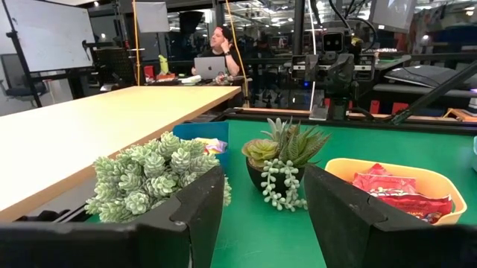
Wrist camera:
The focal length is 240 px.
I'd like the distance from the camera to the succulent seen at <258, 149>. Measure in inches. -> I'd estimate 15.4 in.
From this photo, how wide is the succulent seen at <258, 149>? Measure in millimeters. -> Around 50 mm, I'd say.
